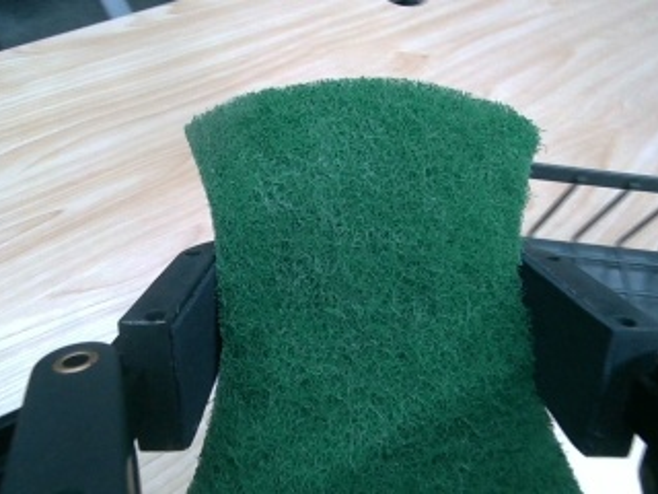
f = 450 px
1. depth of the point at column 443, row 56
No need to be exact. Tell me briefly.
Somewhere near 41 cm.
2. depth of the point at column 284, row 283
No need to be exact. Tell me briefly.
Somewhere near 7 cm.
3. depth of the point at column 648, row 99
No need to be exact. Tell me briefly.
Somewhere near 40 cm.
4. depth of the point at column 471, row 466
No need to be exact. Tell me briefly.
Somewhere near 7 cm.
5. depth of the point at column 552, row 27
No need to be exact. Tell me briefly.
Somewhere near 45 cm.
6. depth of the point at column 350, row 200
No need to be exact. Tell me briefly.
Somewhere near 7 cm.
